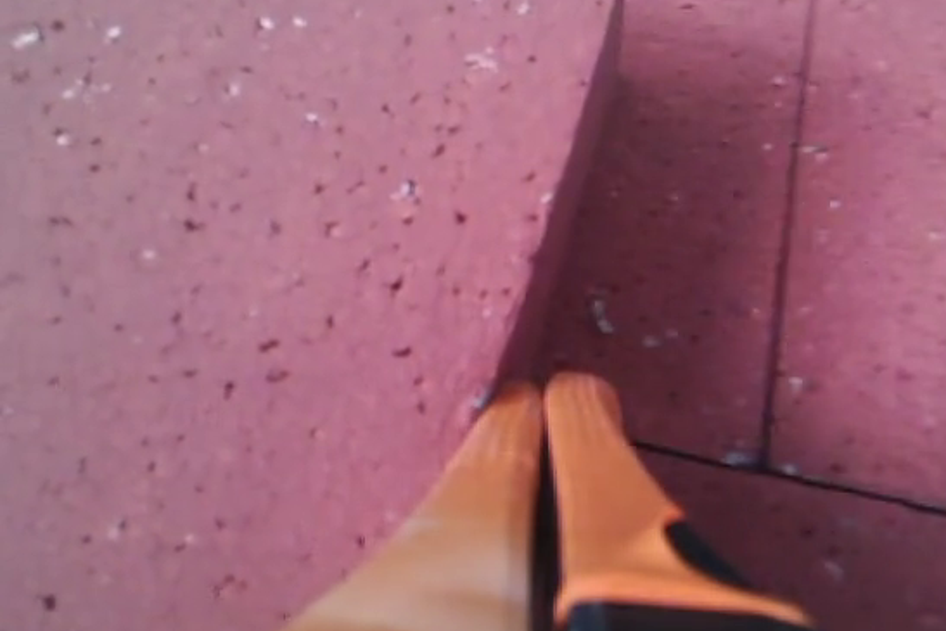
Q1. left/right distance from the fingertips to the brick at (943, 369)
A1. 0.071 meters to the right.

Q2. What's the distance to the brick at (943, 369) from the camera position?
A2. Approx. 0.153 meters.

